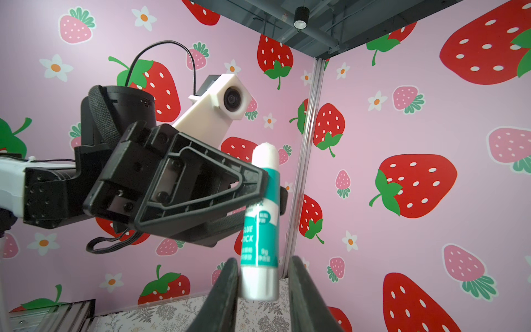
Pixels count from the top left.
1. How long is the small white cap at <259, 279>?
0.7 in.
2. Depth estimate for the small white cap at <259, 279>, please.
3.4 in.
